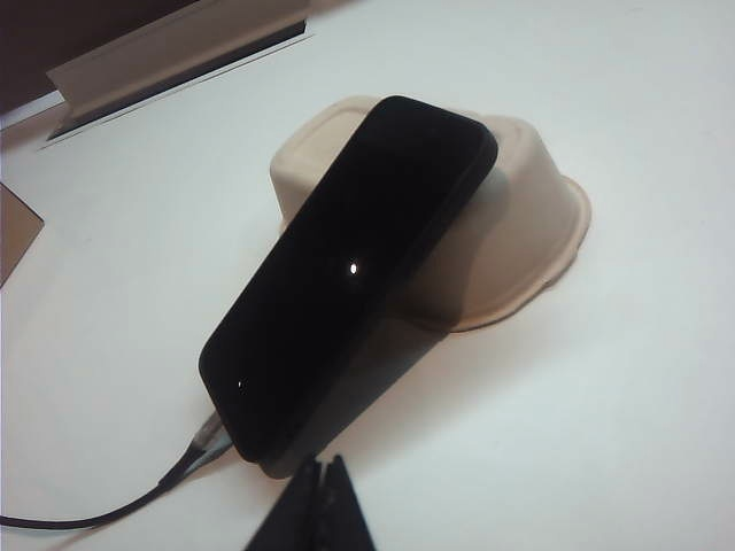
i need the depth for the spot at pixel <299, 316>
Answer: 21.9 cm
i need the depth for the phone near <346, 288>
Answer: 21.0 cm
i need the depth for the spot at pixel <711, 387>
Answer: 18.1 cm
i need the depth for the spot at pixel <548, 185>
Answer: 23.5 cm
